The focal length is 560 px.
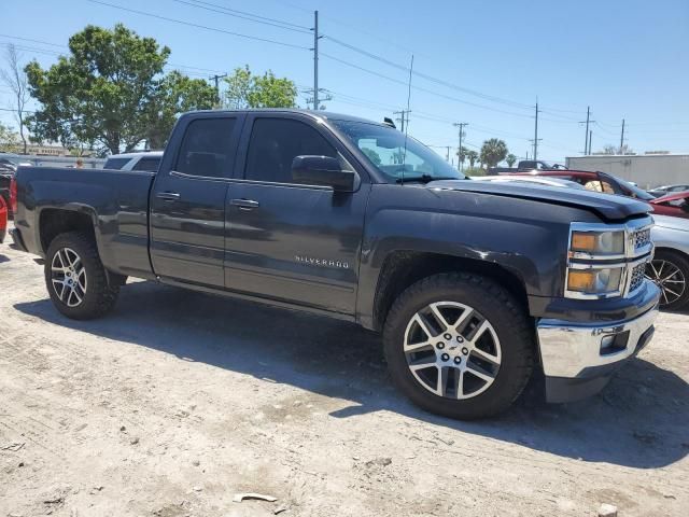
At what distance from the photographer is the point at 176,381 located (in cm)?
402

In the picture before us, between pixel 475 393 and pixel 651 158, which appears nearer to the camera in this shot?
pixel 475 393

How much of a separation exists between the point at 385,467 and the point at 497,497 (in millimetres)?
578

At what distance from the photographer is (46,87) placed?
32500 millimetres

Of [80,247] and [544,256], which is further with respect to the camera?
[80,247]

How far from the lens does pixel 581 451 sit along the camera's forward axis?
10.4ft

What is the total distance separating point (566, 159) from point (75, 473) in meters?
43.6

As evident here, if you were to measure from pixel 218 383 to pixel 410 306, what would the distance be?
4.98 feet

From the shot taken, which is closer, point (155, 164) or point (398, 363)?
point (398, 363)

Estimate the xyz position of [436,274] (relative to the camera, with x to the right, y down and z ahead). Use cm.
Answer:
(59, 10, 359)

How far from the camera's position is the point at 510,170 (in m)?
18.4

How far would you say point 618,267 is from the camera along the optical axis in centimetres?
316

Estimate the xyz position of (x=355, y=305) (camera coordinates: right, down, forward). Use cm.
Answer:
(8, 32, 380)

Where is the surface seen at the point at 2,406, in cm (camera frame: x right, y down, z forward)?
(-219, 95, 357)

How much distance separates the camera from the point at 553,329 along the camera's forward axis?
3.12 m

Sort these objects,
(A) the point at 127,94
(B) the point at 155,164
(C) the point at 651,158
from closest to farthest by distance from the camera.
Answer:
(B) the point at 155,164 → (A) the point at 127,94 → (C) the point at 651,158

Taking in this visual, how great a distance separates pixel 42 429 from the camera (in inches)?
129

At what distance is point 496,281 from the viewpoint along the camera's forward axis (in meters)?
3.47

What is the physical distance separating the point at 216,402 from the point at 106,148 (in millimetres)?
36666

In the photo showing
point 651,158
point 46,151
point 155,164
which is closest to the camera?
point 155,164

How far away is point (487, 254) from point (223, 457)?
1862mm

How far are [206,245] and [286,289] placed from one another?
825mm

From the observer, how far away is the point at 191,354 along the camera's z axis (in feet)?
15.0
